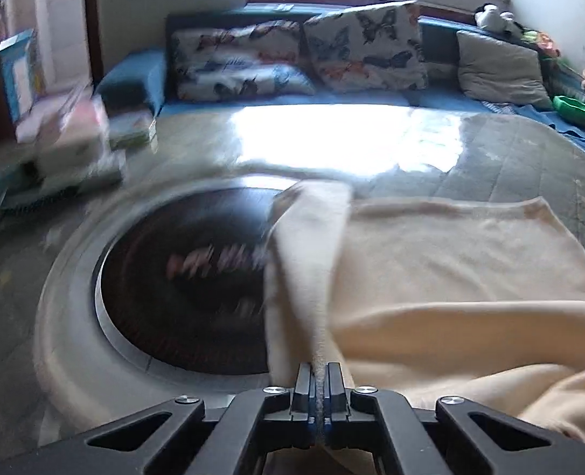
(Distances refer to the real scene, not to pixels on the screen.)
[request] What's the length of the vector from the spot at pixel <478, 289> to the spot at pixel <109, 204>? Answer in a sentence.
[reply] The spot at pixel <478, 289> and the spot at pixel <109, 204> are 31 cm apart.
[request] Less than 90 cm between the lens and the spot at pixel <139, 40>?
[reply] No
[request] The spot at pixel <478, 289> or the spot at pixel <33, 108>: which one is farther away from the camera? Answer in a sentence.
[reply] Of the two, the spot at pixel <478, 289> and the spot at pixel <33, 108>, the farther is the spot at pixel <33, 108>.
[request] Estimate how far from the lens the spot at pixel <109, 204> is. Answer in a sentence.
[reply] Looking through the camera, the spot at pixel <109, 204> is about 34 cm away.
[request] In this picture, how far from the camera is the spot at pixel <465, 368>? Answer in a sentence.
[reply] The spot at pixel <465, 368> is at a depth of 19 cm.
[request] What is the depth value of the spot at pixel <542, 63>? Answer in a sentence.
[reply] The spot at pixel <542, 63> lies at roughly 201 cm from the camera.
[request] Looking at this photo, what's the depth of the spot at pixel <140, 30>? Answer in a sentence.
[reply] Seen from the camera, the spot at pixel <140, 30> lies at a depth of 176 cm.
